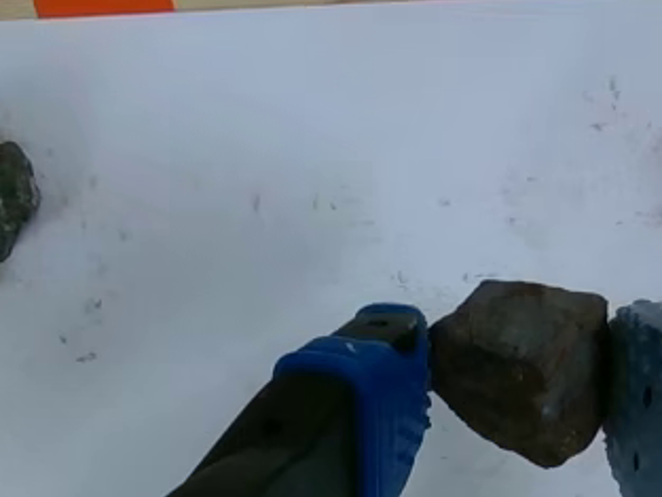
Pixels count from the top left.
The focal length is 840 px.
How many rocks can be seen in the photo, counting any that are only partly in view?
Two rocks can be seen.
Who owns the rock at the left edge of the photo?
The photo can't tell us that.
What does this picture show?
A gripper with blue-tipped fingers is around a brown rock on a smudged white surface, with another dark rock partly visible at the left edge.
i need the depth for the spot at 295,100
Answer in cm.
14.0 cm
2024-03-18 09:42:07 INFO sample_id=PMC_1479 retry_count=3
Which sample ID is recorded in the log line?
PMC_1479
